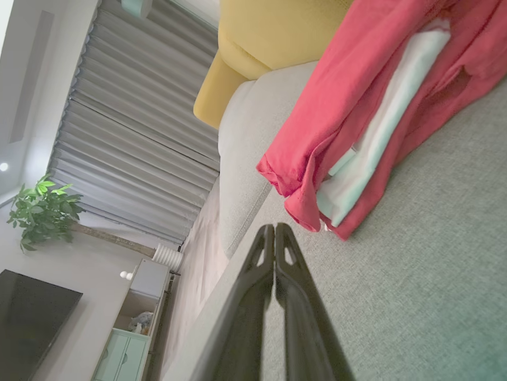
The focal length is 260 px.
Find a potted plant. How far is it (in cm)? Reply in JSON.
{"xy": [47, 209], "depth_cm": 278.2}
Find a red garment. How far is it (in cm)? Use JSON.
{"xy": [496, 25], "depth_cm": 13.1}
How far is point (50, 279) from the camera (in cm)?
252.4
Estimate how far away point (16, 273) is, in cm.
232.1
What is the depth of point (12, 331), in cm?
192.5
